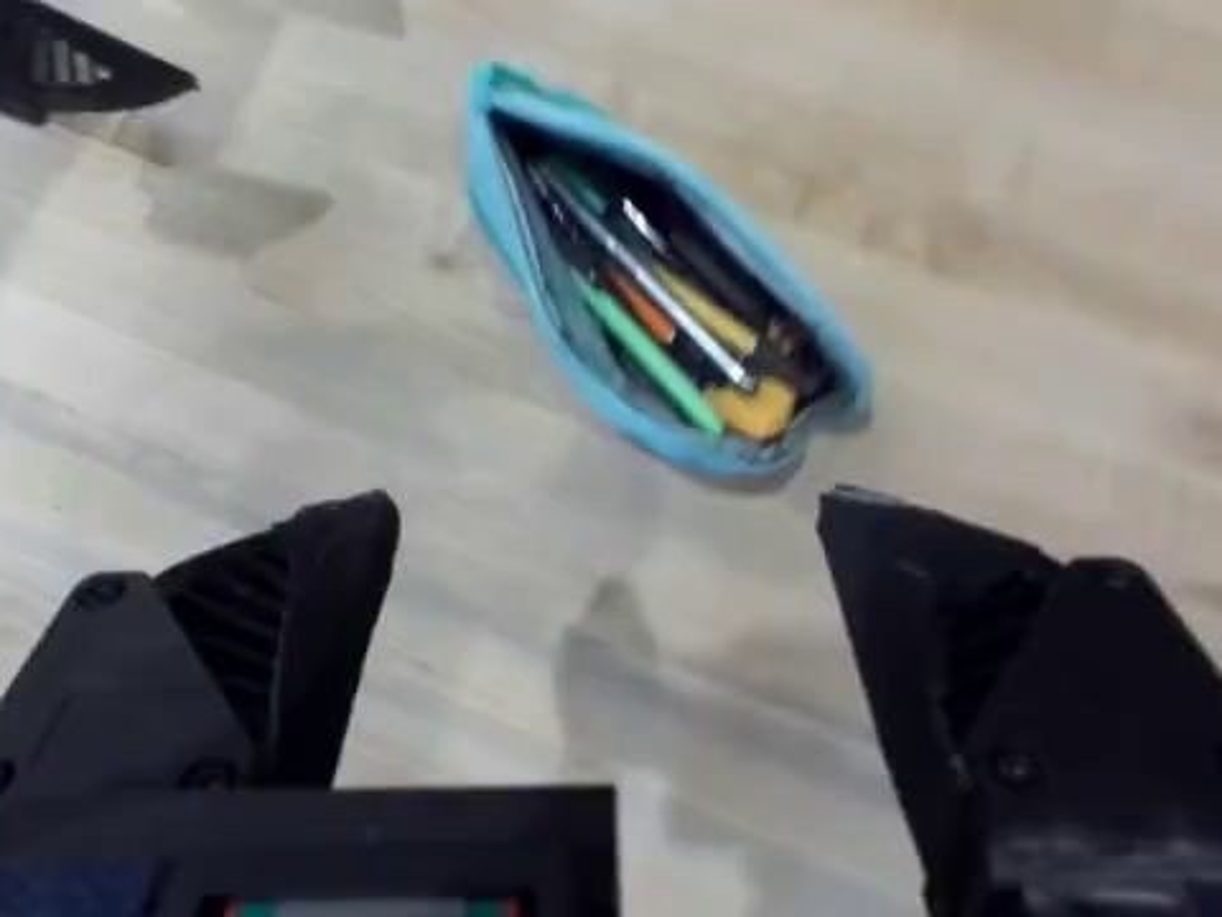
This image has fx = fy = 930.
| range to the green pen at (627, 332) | 41.4 centimeters |
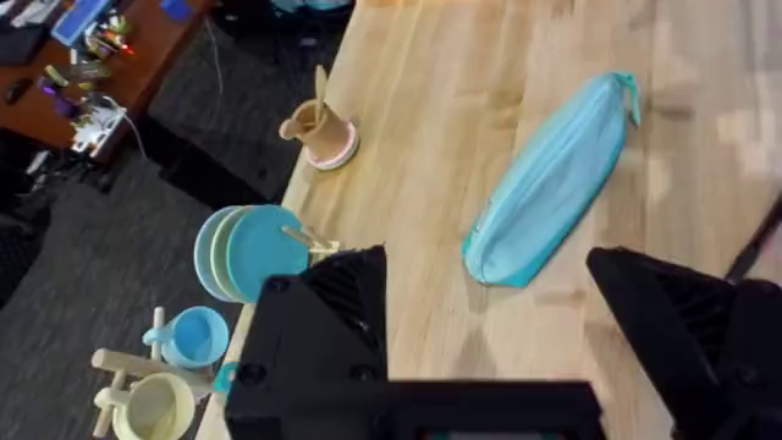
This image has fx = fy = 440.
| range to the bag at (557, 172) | 38.8 centimeters |
